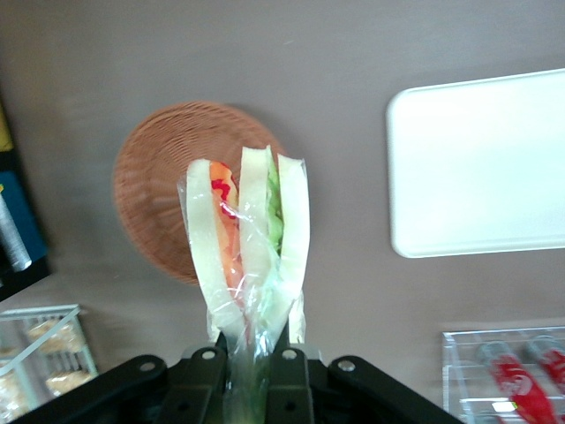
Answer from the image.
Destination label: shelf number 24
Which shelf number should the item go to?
shelf 24
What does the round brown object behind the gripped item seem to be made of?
woven wicker
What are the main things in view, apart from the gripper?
sandwich, baskets, white tray, bottles
Please report the distance between the lens and the spot at (400, 243). A rough figure will do. Say it as you would aloud.
Fifty-seven centimetres.
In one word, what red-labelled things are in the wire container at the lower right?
bottles
